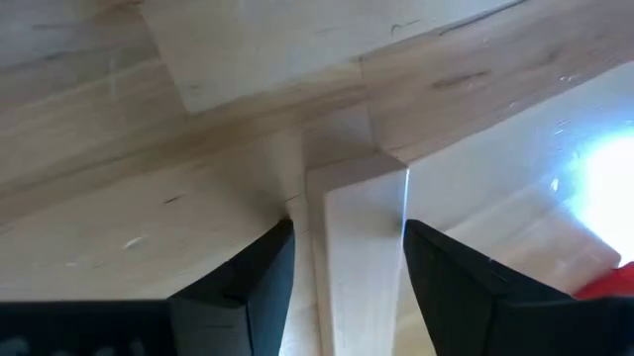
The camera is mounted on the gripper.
Sideways move to line up with the bar at [362, 246], please. Answer: right 2 millimeters
